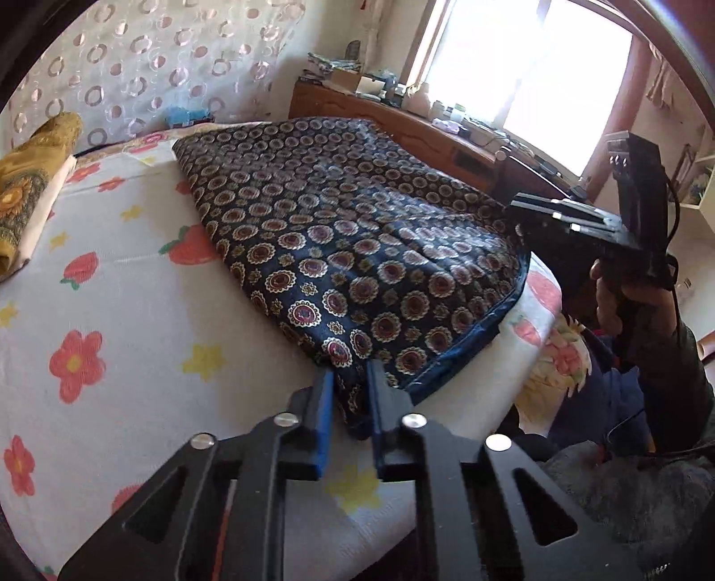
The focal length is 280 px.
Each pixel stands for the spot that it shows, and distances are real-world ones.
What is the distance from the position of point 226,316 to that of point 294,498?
0.091m

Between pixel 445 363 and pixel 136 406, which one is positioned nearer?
pixel 136 406

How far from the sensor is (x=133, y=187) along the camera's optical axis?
18.3cm

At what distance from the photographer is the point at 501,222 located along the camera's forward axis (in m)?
0.238

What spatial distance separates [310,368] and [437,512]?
8.9 centimetres

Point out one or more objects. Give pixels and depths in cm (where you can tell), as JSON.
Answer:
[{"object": "dark blue garment", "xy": [339, 232], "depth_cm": 16.8}, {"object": "flowered bed sheet", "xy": [112, 286]}]

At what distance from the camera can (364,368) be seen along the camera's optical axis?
0.383 feet

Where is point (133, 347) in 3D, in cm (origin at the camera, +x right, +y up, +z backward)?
(-10.3, -2.2, -10.1)

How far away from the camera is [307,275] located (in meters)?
0.140

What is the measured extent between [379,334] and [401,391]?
41 millimetres

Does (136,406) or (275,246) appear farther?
(275,246)

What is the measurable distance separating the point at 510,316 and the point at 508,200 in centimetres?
60.7

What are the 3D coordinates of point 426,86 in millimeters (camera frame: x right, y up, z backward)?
(442, 1252, -1205)

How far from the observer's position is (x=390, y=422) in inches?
3.08

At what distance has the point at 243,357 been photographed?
0.386ft

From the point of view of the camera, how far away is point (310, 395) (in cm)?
9.2

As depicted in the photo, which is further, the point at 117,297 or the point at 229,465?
the point at 117,297

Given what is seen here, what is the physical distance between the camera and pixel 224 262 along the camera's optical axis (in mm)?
151
